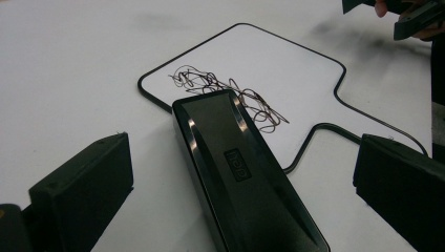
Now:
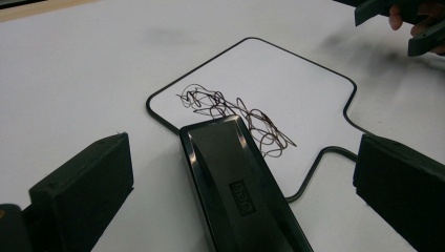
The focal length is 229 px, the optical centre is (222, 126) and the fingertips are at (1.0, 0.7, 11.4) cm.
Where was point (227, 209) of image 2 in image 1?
[222, 175]
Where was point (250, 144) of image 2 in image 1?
[244, 116]
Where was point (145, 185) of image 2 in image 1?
[140, 161]
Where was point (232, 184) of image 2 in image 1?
[227, 152]
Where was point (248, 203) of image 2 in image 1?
[243, 169]
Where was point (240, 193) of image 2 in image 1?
[235, 161]
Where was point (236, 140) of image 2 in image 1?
[230, 111]
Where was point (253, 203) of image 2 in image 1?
[248, 170]
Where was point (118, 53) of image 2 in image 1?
[107, 36]
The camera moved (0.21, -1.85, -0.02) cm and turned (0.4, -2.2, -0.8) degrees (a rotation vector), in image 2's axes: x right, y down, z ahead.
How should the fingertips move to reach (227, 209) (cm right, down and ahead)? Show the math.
Same point in image 1: (222, 175)
Lens distortion: small
Corrected for the turn = (222, 175) rotated by (-0.4, 2.2, 0.8) degrees = (230, 177)
Shift in y = 177 - 209 = -32 px
Pixels from centre = 177 - 126 = 51 px
Depth = (focal length * move down - pixels from centre * move ahead) / shift = (229 * (-1.85) - 51 * (-0.02)) / (-32) = (-423.65 - (-1.02)) / (-32) = -422.63 / (-32) = 13.2 cm
Right of the camera = (x - centre x) * depth / focal length = (227 - 222) * 13.2 / 229 = 0.3 cm
Down from the camera = (y - centre y) * depth / focal length = (209 - 126) * 13.2 / 229 = 4.8 cm
Offset = (right, down, depth) - fingertips = (0.3, 4.8, 13.2) - (1.0, 0.7, 11.4) = (-0.7, 4.1, 1.8) cm
Between the fingers? no
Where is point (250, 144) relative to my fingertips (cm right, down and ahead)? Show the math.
Same point in image 1: (244, 116)
Lens distortion: small
Corrected for the turn = (244, 116) rotated by (-0.4, 2.2, 0.8) degrees = (253, 118)
Shift in y = 118 - 144 = -26 px
Pixels from centre = 118 - 126 = -8 px
Depth = (focal length * move down - pixels from centre * move ahead) / shift = (229 * (-1.85) - (-8) * (-0.02)) / (-26) = (-423.65 - 0.16) / (-26) = -423.81 / (-26) = 16.3 cm
Right of the camera = (x - centre x) * depth / focal length = (250 - 222) * 16.3 / 229 = 2.0 cm
Down from the camera = (y - centre y) * depth / focal length = (144 - 126) * 16.3 / 229 = 1.3 cm
Offset = (right, down, depth) - fingertips = (2.0, 1.3, 16.3) - (1.0, 0.7, 11.4) = (1.0, 0.6, 4.9) cm
Between the fingers? no
